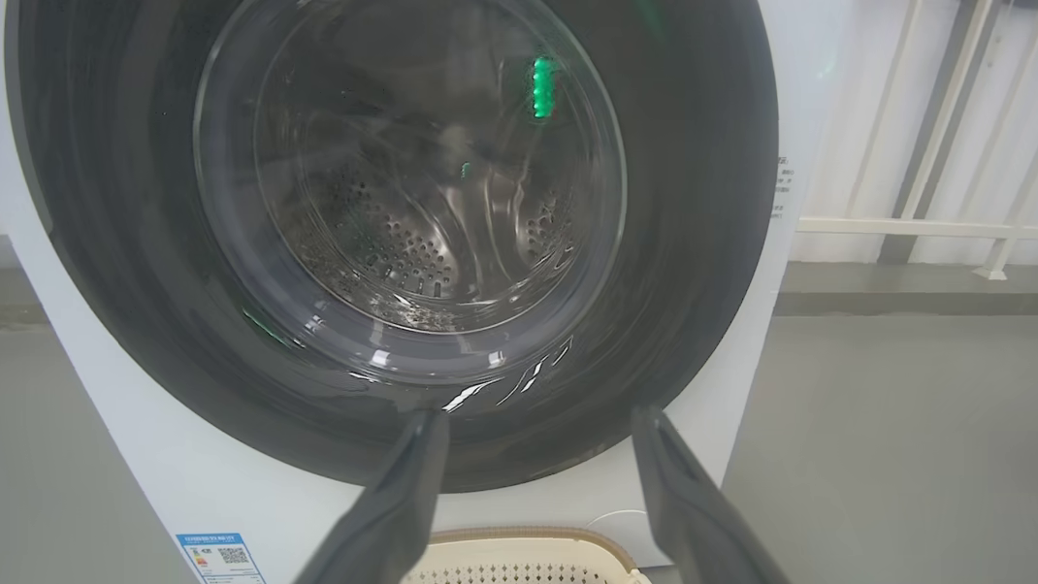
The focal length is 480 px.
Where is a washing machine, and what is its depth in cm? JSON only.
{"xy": [511, 271], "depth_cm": 41.0}
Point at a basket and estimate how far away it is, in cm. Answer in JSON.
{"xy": [486, 571], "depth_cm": 49.2}
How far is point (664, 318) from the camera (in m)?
0.354
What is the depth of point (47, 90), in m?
0.252
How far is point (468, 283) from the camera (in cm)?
42.0
